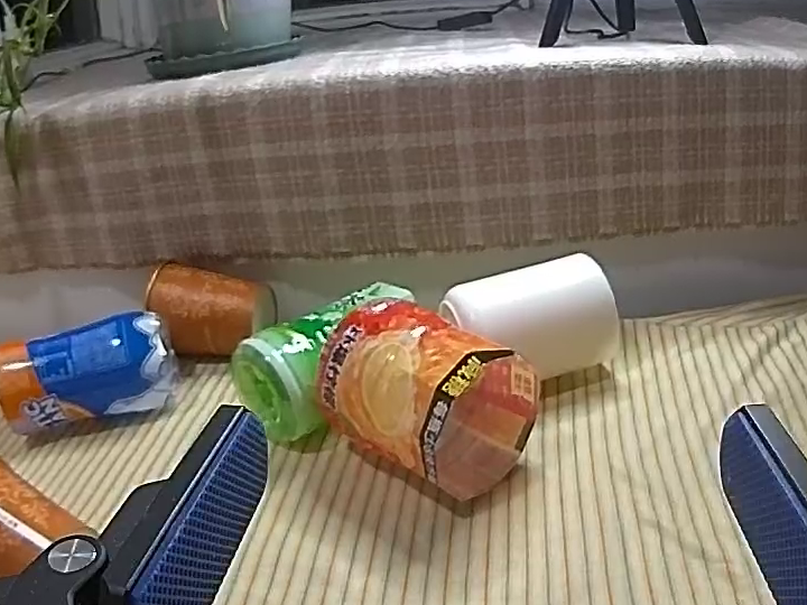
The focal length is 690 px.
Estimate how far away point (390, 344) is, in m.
0.33
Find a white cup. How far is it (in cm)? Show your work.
Location: (537, 314)
Edge pixels: (518, 269), (547, 379)
Apparent span = √((547 - 518)² + (379 - 269)²) = 114 px
Real span ≈ 6.9 cm
Distance from the camera = focal length · real span / apparent span = 690 · 6.9 / 114 = 41.8 cm
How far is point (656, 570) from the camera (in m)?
0.28
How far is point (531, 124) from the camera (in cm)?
46.1
